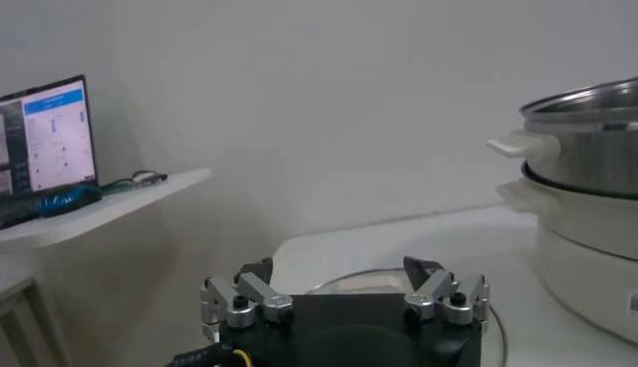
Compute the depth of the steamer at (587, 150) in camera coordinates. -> Approx. 28.1 cm
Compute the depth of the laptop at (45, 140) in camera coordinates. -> Approx. 71.2 cm
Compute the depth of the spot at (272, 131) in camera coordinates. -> Approx. 72.9 cm
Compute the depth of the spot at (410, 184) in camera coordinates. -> Approx. 70.9 cm
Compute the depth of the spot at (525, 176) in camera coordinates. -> Approx. 37.0 cm
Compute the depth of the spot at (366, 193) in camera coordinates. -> Approx. 72.9 cm
